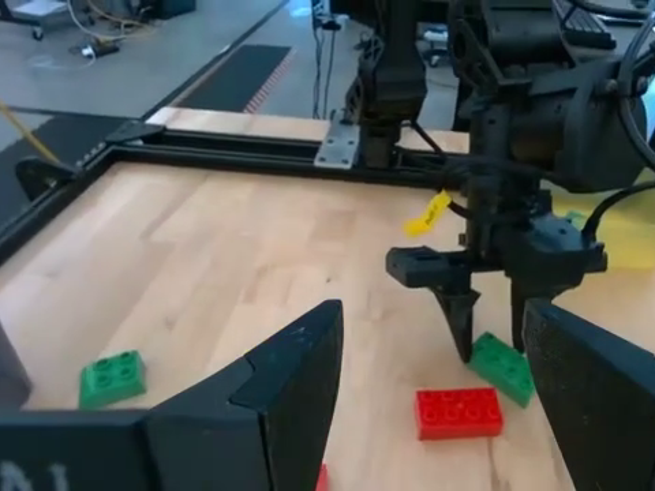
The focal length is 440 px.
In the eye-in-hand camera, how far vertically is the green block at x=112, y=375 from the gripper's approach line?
15.2 centimeters down.
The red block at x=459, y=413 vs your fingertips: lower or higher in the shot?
Lower.
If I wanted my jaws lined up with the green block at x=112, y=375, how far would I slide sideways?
22.7 centimeters to the left.
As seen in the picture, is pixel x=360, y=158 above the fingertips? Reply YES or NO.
YES.
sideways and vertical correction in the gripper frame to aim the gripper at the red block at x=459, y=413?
4.1 centimeters to the right, then 17.5 centimeters down.
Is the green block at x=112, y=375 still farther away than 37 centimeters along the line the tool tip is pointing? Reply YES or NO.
NO.
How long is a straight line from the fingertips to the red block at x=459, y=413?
Around 25.0 centimeters.
